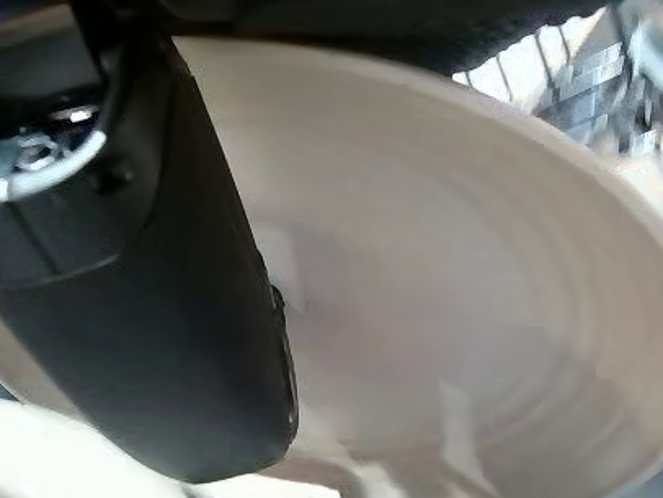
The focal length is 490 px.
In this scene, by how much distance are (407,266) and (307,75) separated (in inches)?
2.63

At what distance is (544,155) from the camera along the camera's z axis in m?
0.074

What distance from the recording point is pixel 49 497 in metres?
0.120

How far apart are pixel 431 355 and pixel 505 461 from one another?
5.3 centimetres

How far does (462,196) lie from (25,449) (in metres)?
0.124

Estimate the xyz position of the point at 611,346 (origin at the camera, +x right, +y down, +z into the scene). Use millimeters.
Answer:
(63, 23, 119)

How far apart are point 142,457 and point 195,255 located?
4.7cm

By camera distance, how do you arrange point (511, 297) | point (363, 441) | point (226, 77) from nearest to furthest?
point (226, 77)
point (511, 297)
point (363, 441)

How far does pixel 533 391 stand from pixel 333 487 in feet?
0.320

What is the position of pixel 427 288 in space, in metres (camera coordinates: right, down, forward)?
(0.024, 0.010, 0.129)

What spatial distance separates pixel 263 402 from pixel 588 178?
0.062 meters

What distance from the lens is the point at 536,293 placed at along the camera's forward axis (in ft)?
0.389

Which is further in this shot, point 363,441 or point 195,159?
point 363,441

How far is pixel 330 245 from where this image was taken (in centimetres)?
12.5

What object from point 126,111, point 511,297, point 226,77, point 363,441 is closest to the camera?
point 126,111

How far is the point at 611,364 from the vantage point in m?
0.125

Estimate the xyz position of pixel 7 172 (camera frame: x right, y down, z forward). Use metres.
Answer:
(-0.033, -0.008, 0.047)

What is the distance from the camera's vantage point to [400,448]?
0.193 m

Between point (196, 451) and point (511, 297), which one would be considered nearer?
point (196, 451)

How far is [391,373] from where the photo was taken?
6.31 inches

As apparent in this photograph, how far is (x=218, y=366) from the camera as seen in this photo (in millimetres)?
72

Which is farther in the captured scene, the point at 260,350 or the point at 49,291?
the point at 260,350

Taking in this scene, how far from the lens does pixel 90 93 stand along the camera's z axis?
0.047 metres
